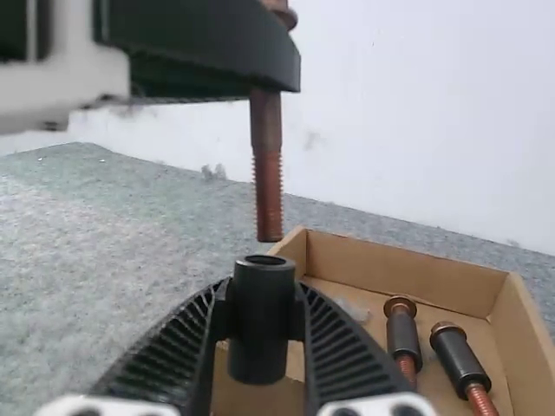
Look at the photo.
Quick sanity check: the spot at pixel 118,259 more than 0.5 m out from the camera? No.
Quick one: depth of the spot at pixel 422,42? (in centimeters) 38.7 cm.
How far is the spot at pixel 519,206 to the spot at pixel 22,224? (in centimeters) 50.6 cm.
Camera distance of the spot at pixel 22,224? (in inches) 16.2 in.
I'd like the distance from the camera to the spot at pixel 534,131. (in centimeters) 36.1 cm.
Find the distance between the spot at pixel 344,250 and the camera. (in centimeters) 32.7 cm.
